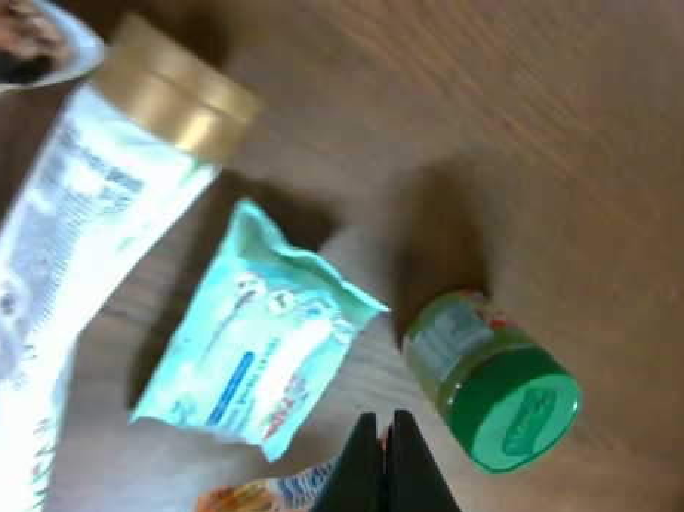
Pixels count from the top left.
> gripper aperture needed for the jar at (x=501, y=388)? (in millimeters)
62 millimeters
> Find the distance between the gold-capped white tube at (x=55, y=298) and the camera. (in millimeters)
153 millimeters
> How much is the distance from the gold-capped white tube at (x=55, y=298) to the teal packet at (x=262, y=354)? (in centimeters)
8.4 centimeters
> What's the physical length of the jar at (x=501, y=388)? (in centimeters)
10.1 centimeters
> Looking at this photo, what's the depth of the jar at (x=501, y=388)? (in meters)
0.227 meters
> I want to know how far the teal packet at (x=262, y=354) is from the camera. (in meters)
0.213 meters
